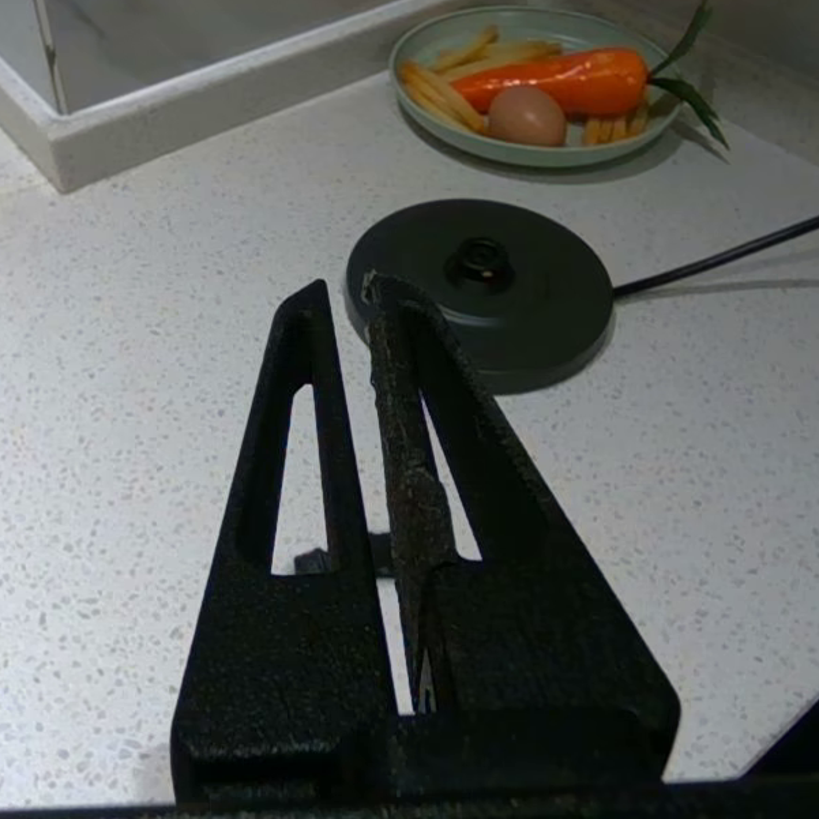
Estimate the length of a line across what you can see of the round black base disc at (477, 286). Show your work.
Real size ≈ 14.0 cm
Edges: (363, 236), (603, 341)
Size in the image = √((603 - 363)² + (341 - 236)²) = 262 px
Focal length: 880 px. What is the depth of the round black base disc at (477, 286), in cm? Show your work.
Distance from the camera = focal length × real size / size in the image = 880 × 14.0 / 262 = 47.0 cm
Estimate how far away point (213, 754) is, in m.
0.07
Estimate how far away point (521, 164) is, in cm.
54.6
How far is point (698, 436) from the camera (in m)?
0.41
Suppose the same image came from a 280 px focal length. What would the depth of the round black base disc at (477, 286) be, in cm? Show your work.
Distance from the camera = focal length × real size / size in the image = 280 × 14.0 / 262 = 15.0 cm
